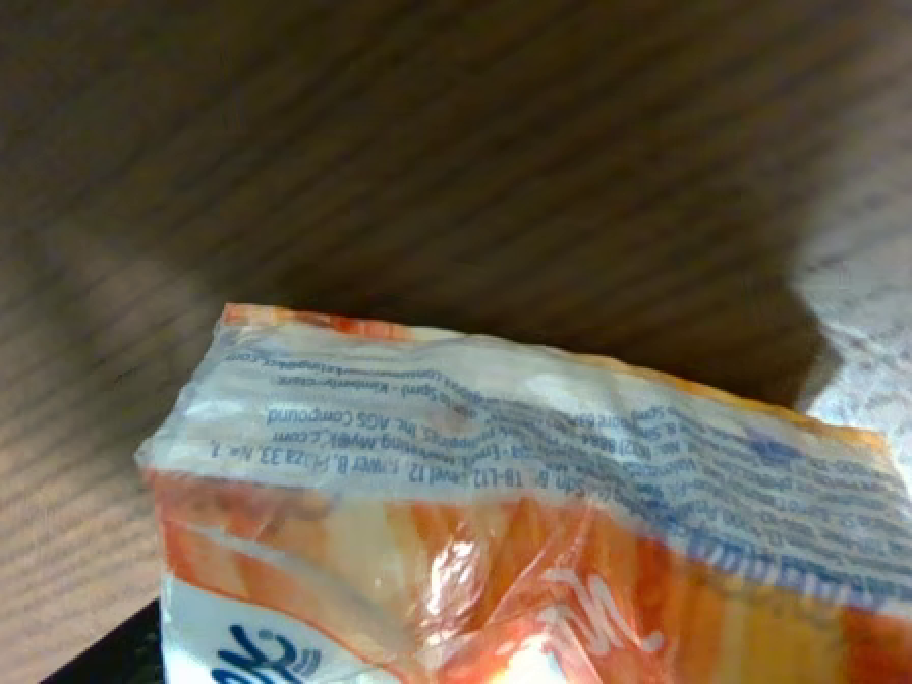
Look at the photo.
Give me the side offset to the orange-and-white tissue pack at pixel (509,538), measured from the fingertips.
right 4 millimetres
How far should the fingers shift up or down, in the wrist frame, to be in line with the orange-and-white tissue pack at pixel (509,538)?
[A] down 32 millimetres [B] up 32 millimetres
B
